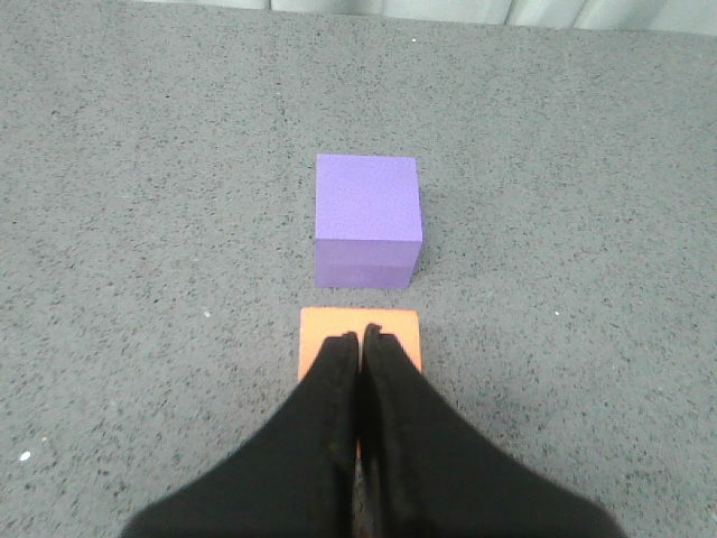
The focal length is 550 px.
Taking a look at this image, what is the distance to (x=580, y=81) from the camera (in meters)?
0.474

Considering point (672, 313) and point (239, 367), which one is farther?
point (672, 313)

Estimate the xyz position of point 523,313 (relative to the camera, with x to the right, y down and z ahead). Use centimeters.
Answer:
(10.6, 4.4, 35.4)

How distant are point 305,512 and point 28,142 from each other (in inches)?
16.61

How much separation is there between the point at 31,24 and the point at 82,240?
9.00 inches

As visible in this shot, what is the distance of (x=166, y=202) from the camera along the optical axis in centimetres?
37.9

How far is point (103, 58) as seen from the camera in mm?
447

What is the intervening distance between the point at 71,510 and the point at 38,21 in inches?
15.38

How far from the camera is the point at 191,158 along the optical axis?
40.1 cm

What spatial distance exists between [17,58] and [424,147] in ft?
1.083

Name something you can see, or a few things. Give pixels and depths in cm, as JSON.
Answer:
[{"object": "orange cube", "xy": [407, 327], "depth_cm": 27.6}, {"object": "purple cube", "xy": [368, 219], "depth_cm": 31.0}]

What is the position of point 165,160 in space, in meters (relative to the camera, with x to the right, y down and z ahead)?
(-0.140, -0.060, 0.398)

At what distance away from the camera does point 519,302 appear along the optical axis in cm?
35.8

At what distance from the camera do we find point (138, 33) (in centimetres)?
46.6

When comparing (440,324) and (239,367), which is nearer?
(239,367)

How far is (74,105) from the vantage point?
1.373 ft

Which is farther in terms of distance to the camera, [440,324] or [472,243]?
[472,243]

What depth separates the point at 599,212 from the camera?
1.317ft
